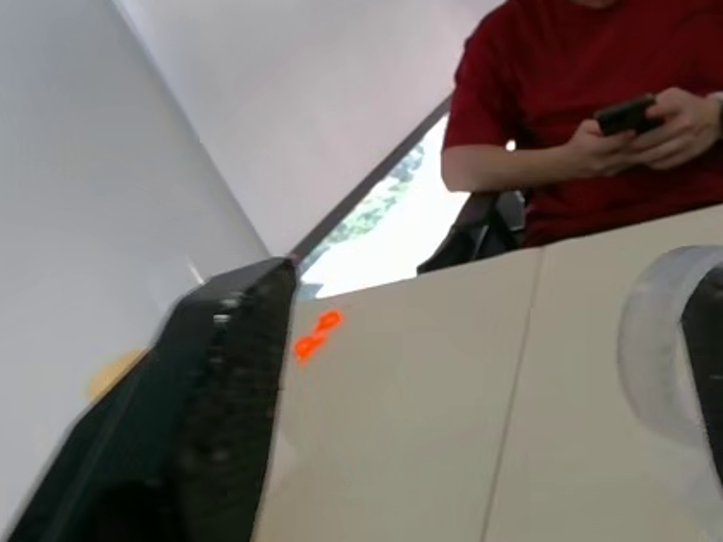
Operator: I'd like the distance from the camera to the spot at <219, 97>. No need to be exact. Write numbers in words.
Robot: one thousand eleven millimetres
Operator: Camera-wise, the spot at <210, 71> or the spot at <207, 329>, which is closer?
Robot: the spot at <207, 329>
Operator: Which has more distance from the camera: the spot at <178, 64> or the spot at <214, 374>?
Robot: the spot at <178, 64>
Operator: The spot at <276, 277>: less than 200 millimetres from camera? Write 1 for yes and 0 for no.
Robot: 1
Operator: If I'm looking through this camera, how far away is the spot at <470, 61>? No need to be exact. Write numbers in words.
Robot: one thousand ninety-nine millimetres
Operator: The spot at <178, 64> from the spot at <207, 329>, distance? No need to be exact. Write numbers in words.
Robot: nine hundred sixty-two millimetres
